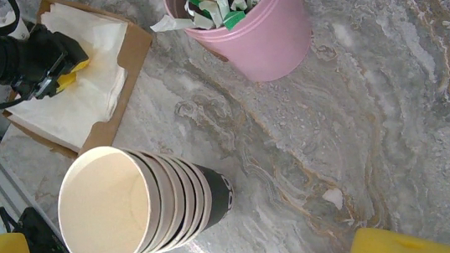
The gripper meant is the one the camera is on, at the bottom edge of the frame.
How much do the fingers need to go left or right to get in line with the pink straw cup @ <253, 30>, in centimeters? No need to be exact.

5 right

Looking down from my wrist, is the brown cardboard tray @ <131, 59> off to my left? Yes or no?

yes

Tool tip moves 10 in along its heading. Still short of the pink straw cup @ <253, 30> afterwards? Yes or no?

no

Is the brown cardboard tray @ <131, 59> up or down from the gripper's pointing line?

down

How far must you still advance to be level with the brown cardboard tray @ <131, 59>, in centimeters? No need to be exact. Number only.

39

